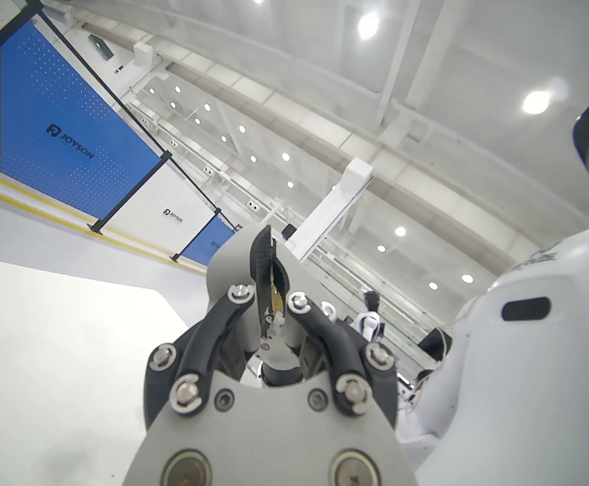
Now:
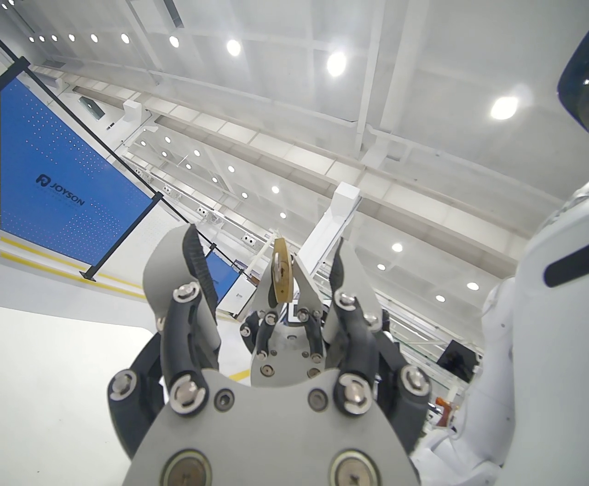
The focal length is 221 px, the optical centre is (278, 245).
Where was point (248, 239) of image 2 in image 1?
[253, 205]
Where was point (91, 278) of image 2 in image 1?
[98, 231]
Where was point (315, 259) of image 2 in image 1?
[317, 234]
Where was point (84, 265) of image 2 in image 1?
[91, 218]
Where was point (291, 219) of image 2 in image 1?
[299, 189]
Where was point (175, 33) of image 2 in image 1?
out of view
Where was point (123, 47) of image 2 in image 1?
out of view
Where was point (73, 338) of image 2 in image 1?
[94, 299]
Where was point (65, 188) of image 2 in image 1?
[74, 140]
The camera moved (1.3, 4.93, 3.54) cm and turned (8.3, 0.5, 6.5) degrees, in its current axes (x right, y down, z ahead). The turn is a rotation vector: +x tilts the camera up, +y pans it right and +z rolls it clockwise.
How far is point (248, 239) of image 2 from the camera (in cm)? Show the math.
Match in image 1: (253, 205)
Lens distortion: small
Corrected for the turn = (253, 205) rotated by (-8.3, -0.5, -6.5) degrees = (249, 240)
Disparity in x = 249 - 248 = 1 px, too small to triangulate
Estimated depth ≈ 741.7 cm
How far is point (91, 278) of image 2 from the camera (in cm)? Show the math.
Match in image 1: (98, 231)
Lens distortion: too large to triangulate
Estimated depth ≈ 194.4 cm
